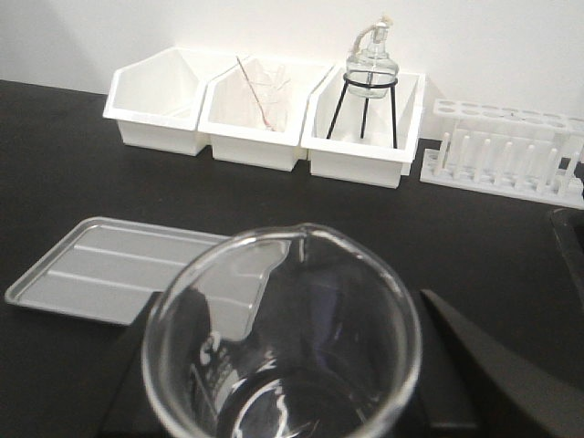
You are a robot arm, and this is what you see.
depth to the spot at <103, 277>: 46.3 centimetres
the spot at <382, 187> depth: 65.4 centimetres
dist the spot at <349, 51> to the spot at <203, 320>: 74.6 centimetres
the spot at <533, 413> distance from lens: 6.5 centimetres
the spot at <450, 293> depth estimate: 46.4 centimetres
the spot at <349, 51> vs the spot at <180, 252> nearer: the spot at <180, 252>
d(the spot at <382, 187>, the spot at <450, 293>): 22.5 centimetres
